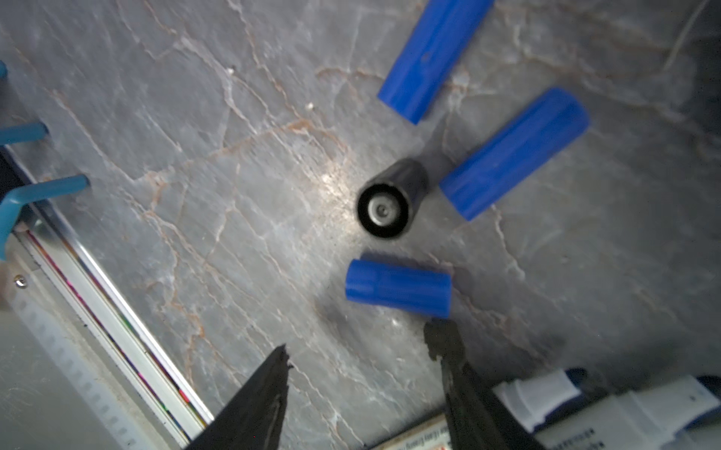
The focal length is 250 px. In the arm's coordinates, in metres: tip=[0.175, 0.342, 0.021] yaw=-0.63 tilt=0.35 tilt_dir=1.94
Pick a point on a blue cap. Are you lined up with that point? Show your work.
Blue cap: pixel (552, 122)
Where the gripper would land: (370, 339)
Offset right in the image ≈ 0.047 m
Offset up in the image ≈ 0.078 m
Image right, in the arm's axes = (cos(yaw), sin(yaw)) = (cos(-0.63), sin(-0.63)) = (0.808, -0.589)
Image up, in the arm's axes = (-sin(yaw), cos(yaw)) = (0.589, 0.808)
Move = offset right · image right + offset up · image up = 0.047 · (0.808, -0.589) + 0.078 · (0.589, 0.808) = (0.084, 0.035) m
Goal = tip + move = (0.175, 0.342) + (0.084, 0.035) = (0.259, 0.377) m
Length of the move = √(0.084² + 0.035²) = 0.091 m
Lined up (within 0.02 m)? 0.091 ≥ 0.02, so no
